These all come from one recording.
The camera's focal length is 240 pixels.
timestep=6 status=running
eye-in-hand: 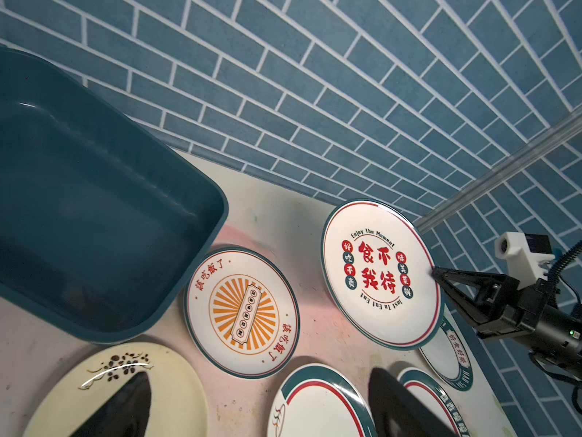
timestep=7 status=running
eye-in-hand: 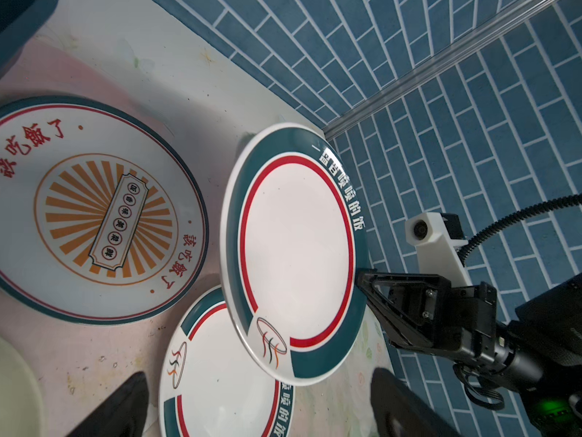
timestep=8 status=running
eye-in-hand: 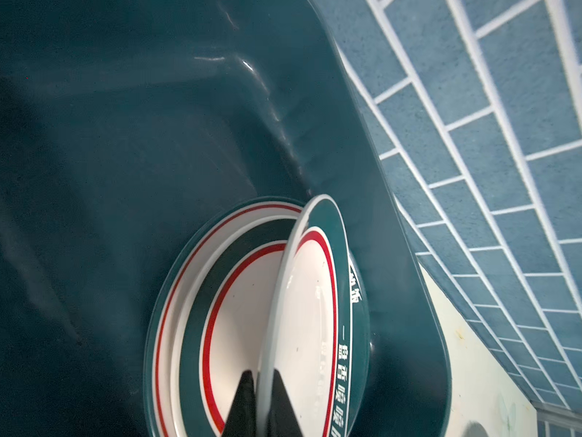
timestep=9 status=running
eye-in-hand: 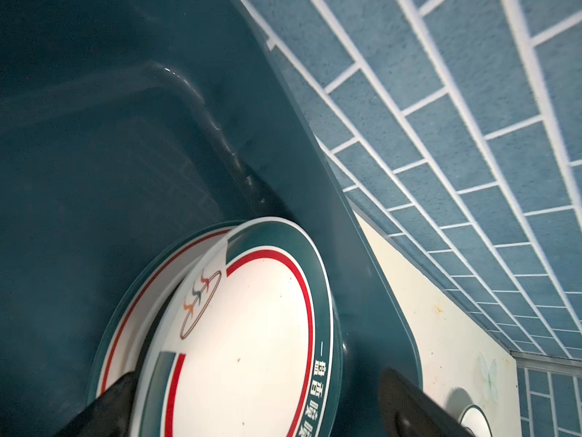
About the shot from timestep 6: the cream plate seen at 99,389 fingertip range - 0.227 m.
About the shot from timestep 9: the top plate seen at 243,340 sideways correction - Left 0.009 m.
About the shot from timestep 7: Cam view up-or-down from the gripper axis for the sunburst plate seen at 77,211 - Up.
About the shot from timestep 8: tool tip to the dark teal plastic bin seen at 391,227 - 0.171 m.
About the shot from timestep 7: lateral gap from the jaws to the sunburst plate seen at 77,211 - Left 0.142 m.
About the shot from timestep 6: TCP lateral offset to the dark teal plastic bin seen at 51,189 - Left 0.261 m.
